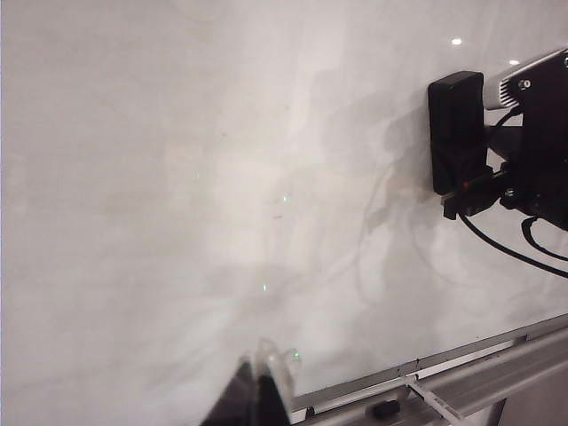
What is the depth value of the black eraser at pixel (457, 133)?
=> 37.5 cm
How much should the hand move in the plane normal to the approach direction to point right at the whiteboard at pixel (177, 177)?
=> 6.8 cm left / 6.6 cm up
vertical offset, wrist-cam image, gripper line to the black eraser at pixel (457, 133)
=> 7.2 cm up
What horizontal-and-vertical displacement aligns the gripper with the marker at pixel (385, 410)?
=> 12.8 cm right / 26.4 cm down
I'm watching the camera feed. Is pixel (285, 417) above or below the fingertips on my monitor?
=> below
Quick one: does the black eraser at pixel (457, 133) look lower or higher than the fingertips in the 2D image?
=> higher
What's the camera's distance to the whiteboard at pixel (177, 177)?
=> 29.2 cm
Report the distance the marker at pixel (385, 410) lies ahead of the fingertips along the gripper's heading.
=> 18.3 cm
